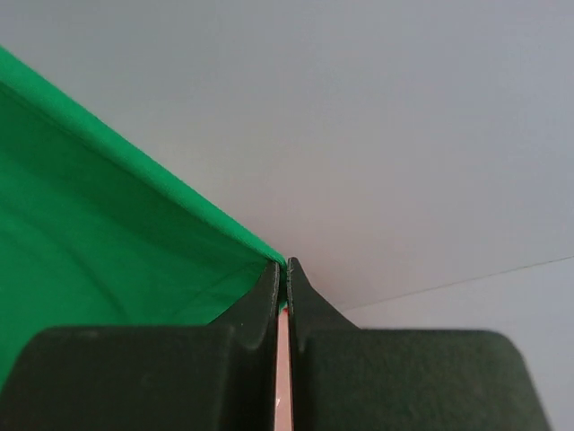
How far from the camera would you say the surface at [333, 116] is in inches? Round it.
14 inches.
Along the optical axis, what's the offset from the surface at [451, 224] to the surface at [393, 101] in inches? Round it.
-3 inches.
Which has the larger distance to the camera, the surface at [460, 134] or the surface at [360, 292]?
The surface at [360, 292].
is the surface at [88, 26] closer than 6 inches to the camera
No.
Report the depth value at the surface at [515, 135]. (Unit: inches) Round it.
12 inches.
